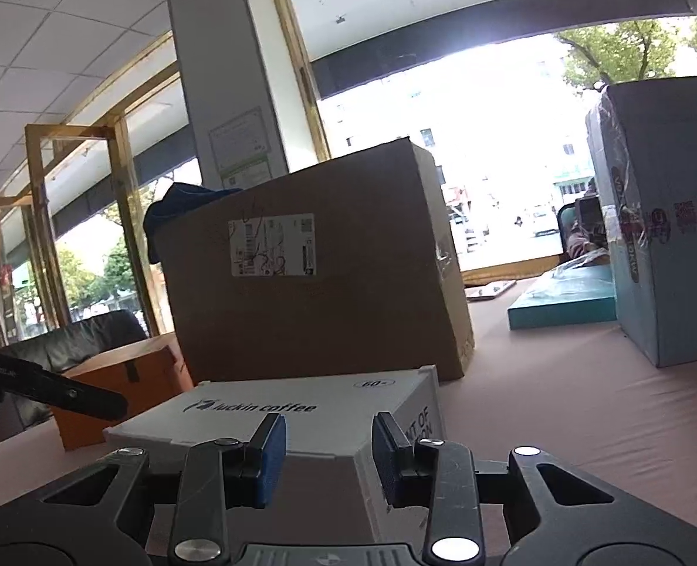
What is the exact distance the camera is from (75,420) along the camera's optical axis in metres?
0.524

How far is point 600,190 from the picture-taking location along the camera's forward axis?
1.522ft

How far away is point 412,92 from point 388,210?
3.562 metres

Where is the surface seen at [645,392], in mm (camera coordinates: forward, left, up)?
(325, -274, -93)

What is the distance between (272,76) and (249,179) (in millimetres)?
525

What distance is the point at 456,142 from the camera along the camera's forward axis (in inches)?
142.16

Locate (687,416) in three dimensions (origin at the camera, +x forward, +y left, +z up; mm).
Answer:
(260, -274, -98)

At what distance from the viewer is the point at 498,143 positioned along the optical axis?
11.493ft

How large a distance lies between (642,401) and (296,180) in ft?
1.480

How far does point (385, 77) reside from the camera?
11.903 ft

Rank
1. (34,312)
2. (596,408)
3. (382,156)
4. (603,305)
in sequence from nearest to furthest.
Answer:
(596,408) → (382,156) → (603,305) → (34,312)

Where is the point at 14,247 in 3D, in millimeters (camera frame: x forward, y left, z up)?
(3440, 3307, 430)

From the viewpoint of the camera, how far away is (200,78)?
78.18 inches

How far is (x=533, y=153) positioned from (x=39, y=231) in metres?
3.818

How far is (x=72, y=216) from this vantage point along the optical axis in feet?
13.144

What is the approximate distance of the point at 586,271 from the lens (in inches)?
29.40

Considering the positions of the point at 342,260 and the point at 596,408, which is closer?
the point at 596,408

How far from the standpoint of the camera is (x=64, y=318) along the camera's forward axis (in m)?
2.349

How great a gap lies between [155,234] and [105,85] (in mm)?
3047

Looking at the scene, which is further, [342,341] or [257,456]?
[342,341]

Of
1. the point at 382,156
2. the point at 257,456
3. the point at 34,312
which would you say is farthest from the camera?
the point at 34,312

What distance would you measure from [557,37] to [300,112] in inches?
104.71

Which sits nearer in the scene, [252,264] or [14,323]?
[252,264]
